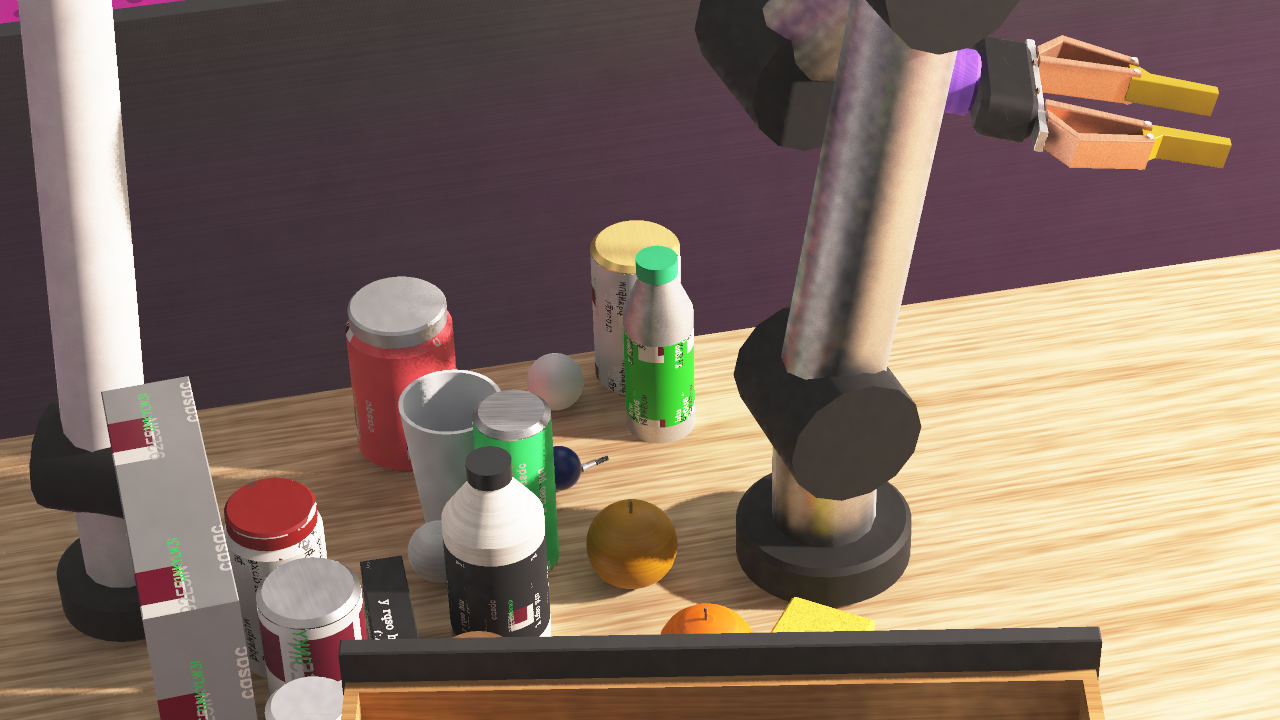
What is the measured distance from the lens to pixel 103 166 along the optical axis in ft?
5.601

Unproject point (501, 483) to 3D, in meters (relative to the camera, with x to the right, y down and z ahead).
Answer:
(-0.089, 0.079, 1.774)

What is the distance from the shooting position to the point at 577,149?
229.0 centimetres

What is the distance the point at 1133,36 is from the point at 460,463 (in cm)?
78.3

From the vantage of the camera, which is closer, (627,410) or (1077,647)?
(1077,647)

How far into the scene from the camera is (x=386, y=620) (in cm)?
178.3

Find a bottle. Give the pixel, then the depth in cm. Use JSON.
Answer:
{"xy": [659, 350], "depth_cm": 197.5}

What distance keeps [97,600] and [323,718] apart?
298mm

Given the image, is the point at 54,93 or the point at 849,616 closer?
the point at 54,93

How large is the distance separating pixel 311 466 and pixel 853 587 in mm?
419

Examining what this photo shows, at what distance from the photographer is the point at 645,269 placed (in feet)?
6.387

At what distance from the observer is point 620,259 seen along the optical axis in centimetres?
200.3

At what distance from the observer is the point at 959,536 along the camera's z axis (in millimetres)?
1937

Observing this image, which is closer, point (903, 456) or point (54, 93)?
point (54, 93)

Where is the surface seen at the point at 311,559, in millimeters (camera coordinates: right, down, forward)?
(-209, 127, 1751)

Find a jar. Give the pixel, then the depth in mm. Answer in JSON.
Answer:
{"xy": [393, 357], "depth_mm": 1938}

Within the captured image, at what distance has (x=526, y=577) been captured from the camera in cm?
180.5

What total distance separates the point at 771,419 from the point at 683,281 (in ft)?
1.928

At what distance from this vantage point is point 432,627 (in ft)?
6.156
